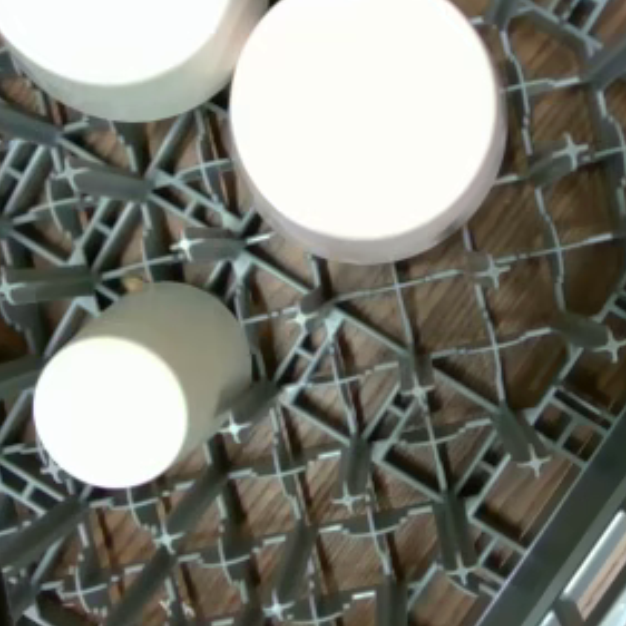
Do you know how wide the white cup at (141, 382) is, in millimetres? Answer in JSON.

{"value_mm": 60}

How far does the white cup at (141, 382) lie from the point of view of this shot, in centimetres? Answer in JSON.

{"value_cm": 25.7}

